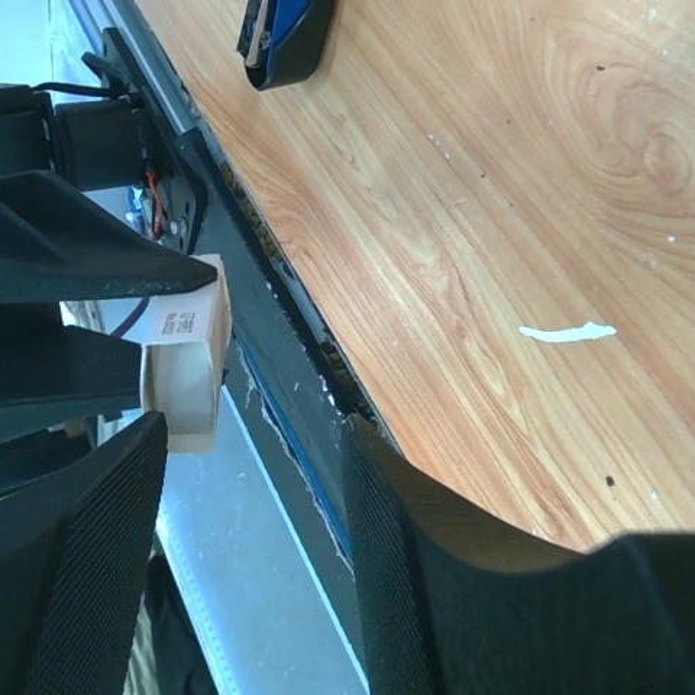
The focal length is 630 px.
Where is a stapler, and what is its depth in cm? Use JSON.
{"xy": [284, 29], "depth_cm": 24.6}
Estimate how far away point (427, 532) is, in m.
0.077
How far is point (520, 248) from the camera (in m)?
0.197
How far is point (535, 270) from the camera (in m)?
0.193
